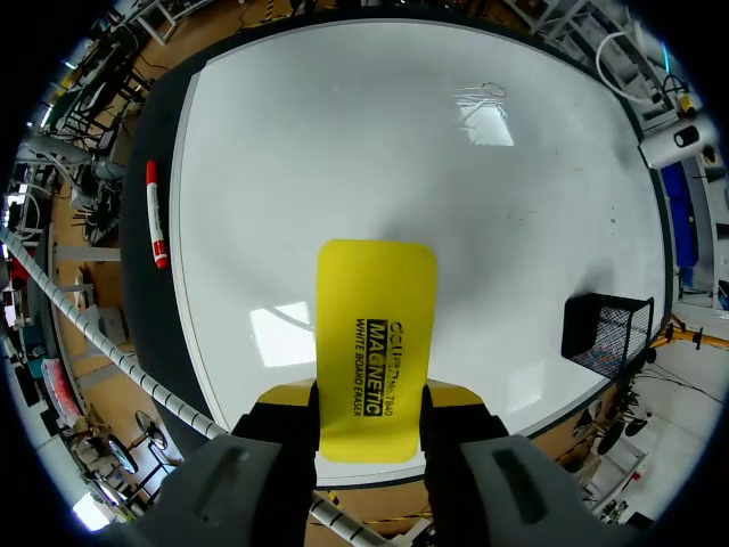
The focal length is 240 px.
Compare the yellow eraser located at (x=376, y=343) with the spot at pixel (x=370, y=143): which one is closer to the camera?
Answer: yellow eraser located at (x=376, y=343)
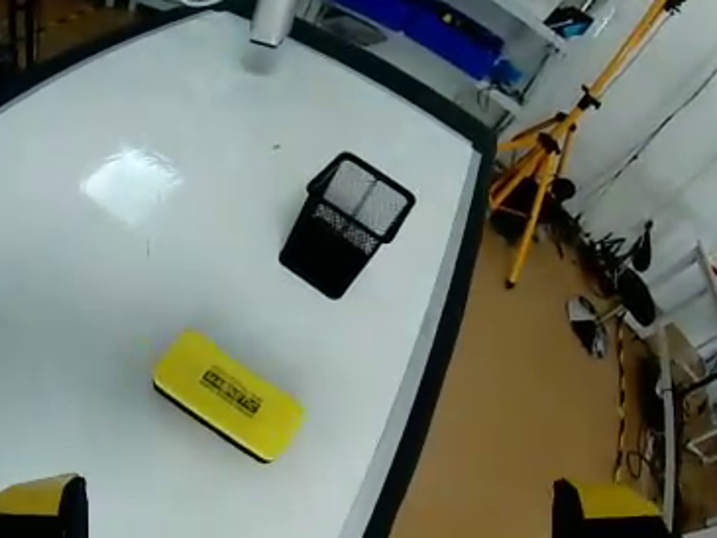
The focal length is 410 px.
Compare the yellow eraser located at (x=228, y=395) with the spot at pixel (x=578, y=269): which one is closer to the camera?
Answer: yellow eraser located at (x=228, y=395)
